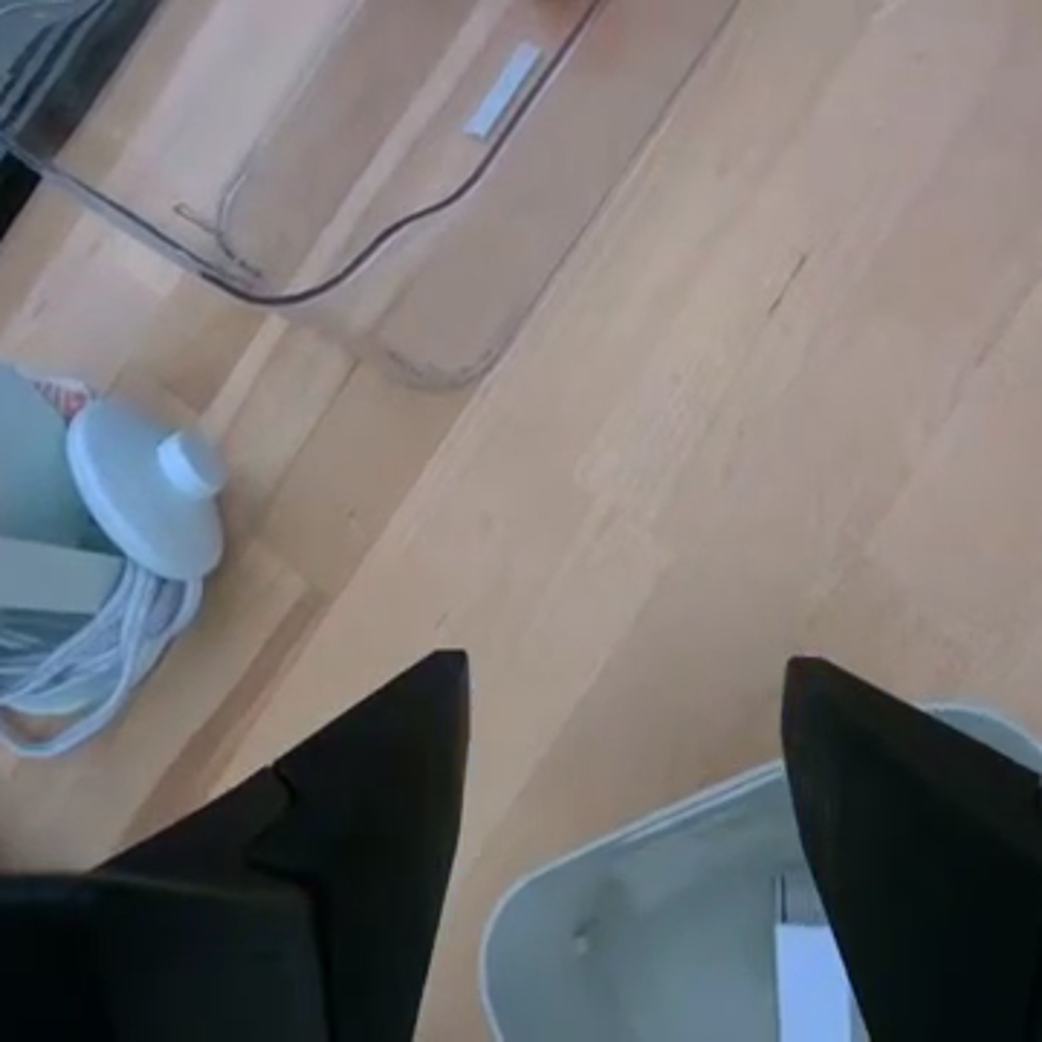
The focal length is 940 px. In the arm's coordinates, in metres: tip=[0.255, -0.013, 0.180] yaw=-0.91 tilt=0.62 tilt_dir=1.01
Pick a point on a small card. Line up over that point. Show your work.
Small card: pixel (803, 971)
Spot straight below the gripper: (720, 731)
Error right in the picture ≈ 0.020 m
Error up in the picture ≈ -0.056 m
Picture right, in the arm's axes = (cos(yaw), sin(yaw)) = (cos(-0.91), sin(-0.91)) = (0.614, -0.790)
Picture up, in the arm's axes = (-sin(yaw), cos(yaw)) = (0.790, 0.614)
Move = error right * picture right + error up * picture up = 0.020 * (0.614, -0.790) + (-0.056) * (0.790, 0.614) = (-0.032, -0.050) m
New position = tip + move = (0.255, -0.013) + (-0.032, -0.050) = (0.223, -0.063) m
Length of the move = sqrt((-0.032)^2 + (-0.050)^2) = 0.059 m
Lined up before the move (within 0.02 m)? 0.059 >= 0.02, so no
